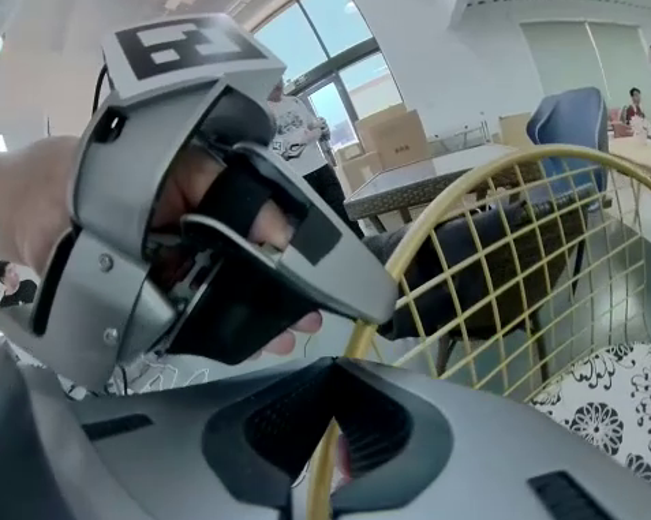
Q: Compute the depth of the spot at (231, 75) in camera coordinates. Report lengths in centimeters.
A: 6.4
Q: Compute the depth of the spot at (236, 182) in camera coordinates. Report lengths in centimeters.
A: 8.6
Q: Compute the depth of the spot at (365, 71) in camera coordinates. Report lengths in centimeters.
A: 262.5
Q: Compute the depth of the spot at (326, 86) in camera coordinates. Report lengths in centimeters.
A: 300.1
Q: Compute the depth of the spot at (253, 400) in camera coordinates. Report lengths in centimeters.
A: 5.1
